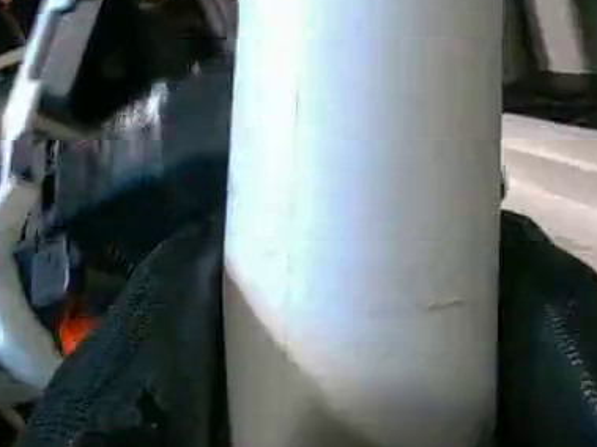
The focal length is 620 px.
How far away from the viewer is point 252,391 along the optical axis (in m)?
0.08

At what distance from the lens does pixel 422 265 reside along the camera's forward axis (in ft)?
0.25

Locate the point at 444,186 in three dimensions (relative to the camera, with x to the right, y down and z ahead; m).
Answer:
(0.018, -0.005, 0.076)

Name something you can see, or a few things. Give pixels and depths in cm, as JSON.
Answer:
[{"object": "leg", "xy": [366, 128], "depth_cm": 7.5}]

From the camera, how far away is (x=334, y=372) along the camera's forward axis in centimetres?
7.5

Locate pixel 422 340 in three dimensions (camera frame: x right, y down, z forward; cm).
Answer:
(1.5, 1.4, 7.6)

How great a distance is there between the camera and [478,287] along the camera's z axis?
0.08 metres

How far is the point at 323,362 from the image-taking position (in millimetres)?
76

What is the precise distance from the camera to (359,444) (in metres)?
0.07

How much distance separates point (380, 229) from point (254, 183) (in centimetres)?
1.8

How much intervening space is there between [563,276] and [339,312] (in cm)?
3.0

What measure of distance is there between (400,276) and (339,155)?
16 millimetres

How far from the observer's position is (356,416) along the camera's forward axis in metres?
0.07

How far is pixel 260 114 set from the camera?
8.1 centimetres

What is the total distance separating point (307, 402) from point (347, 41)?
1.73 inches
